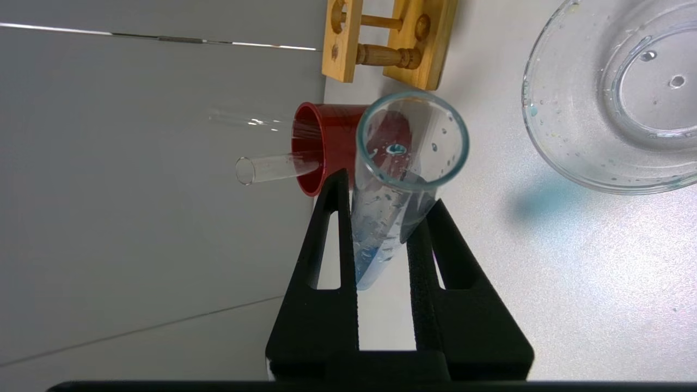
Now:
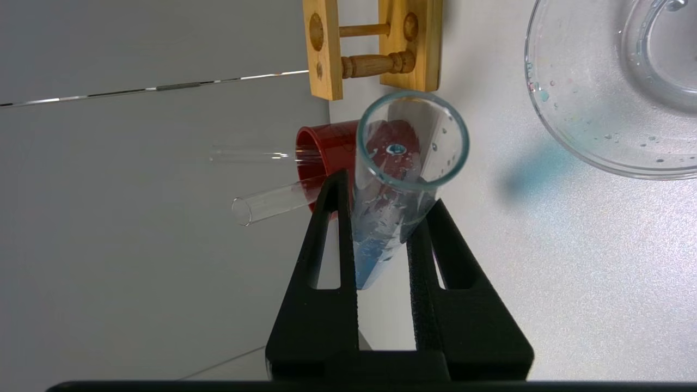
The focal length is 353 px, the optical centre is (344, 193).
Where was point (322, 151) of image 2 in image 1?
[323, 128]
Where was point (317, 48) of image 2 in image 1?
[336, 30]
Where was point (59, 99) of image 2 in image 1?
[54, 29]
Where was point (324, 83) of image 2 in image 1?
[338, 64]
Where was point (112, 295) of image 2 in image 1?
[79, 238]
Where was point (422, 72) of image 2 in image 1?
[425, 71]
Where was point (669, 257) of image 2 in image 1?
[605, 261]
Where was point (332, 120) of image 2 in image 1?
[326, 100]
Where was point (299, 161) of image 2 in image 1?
[296, 135]
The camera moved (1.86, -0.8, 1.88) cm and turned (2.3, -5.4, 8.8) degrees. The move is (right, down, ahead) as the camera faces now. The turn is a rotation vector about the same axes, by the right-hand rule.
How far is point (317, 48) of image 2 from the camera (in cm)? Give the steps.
Match in image 1: (336, 30)
Lens distortion: small
With the camera's turn undone = (336, 30) rotated by (-2.3, 5.4, -8.8) degrees = (346, 48)
Parallax in x = 346 - 317 = 29 px
Pixels from centre = 346 - 344 = 2 px
Depth = (focal length * move right - pixels from centre * move ahead) / parallax = (353 * 1.86 - 2 * 1.88) / 29 = (656.58 - 3.76) / 29 = 652.82 / 29 = 22.5 cm
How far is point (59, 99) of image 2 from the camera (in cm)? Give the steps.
Match in image 1: (54, 29)
Lens distortion: small
With the camera's turn undone = (54, 29) rotated by (-2.3, 5.4, -8.8) degrees = (91, 96)
Parallax in x = 91 - 59 = 32 px
Pixels from centre = 91 - 344 = -253 px
Depth = (focal length * move right - pixels from centre * move ahead) / parallax = (353 * 1.86 - (-253) * 1.88) / 32 = (656.58 - (-475.64)) / 32 = 1132.22 / 32 = 35.4 cm
